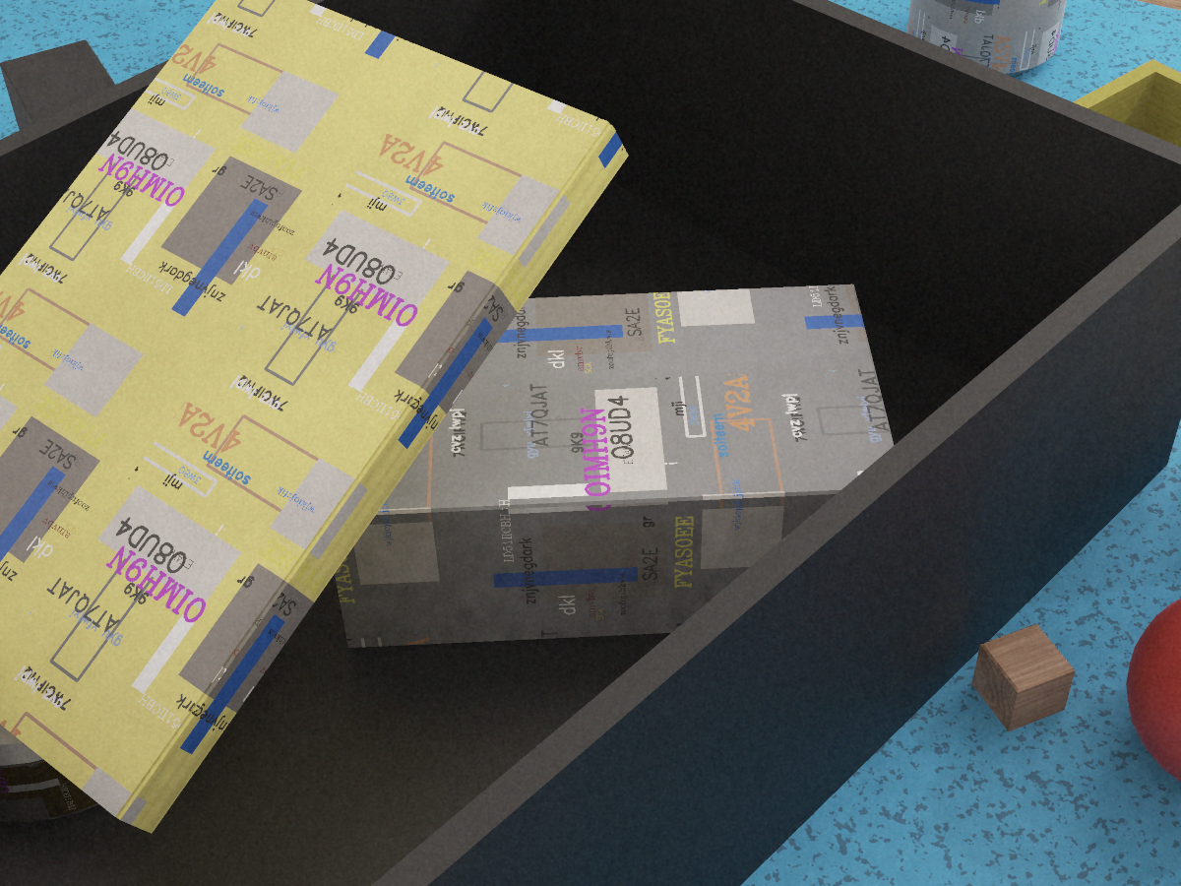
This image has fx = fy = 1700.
Tell me how far it is between the box at <619, 466> and the cube at <1023, 677>.
a) 0.066 metres
b) 0.134 metres
b
what is distance between the spot at <1057, 709> and the book at <247, 363>
a) 0.260 metres
b) 0.377 metres
a
Estimate the distance from the camera to the cube at <1023, 677>.
a) 0.499 metres
b) 1.002 metres
a
Is the spot at <577, 290> further away from the camera than the box at <619, 466>?
a) Yes
b) No
a
depth of the book at <247, 363>
a) 0.795 metres
b) 1.362 metres
c) 0.463 metres
d) 0.270 metres
c
Please tell me the depth of the spot at <1057, 709> as seen from the camera.
a) 0.254 metres
b) 0.126 metres
c) 0.512 metres
d) 0.062 metres
c
